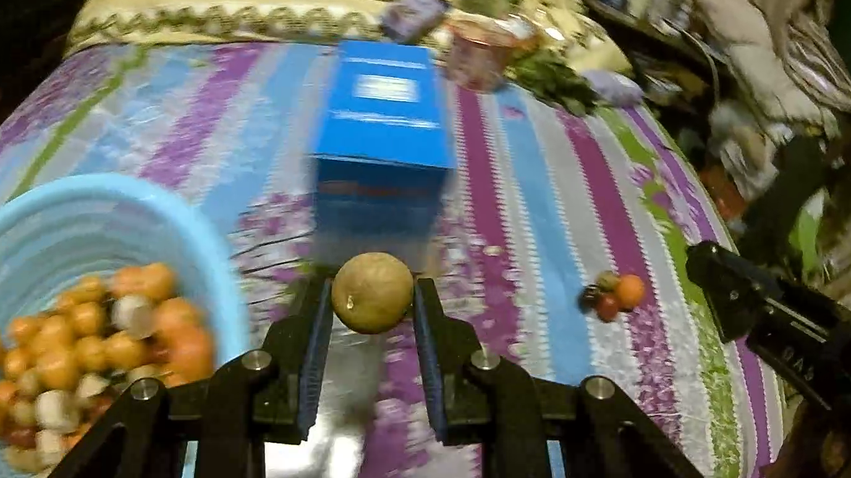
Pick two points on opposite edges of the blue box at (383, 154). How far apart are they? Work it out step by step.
Real size ≈ 7.8 cm
Edge pixels: (315, 150), (454, 160)
Size in the image = √((454 - 315)² + (160 - 150)²) = 139 px
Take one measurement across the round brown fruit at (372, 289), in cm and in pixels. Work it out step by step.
Real size ≈ 2.5 cm
Edge pixels: (372, 252), (372, 333)
Size in the image = 333 - 252 = 81 px
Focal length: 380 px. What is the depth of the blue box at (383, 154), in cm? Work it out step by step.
Depth = focal length · real size / size in the image = 380 · 7.8 / 139 = 21.3 cm
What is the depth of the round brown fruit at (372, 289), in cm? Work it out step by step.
Depth = focal length · real size / size in the image = 380 · 2.5 / 81 = 11.7 cm
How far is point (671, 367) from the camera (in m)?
0.30
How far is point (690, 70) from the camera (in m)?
1.05
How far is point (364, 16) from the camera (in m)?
0.69
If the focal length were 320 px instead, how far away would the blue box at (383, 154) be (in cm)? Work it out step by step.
Depth = focal length · real size / size in the image = 320 · 7.8 / 139 = 18.0 cm
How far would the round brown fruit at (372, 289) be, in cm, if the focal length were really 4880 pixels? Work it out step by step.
Depth = focal length · real size / size in the image = 4880 · 2.5 / 81 = 150.6 cm
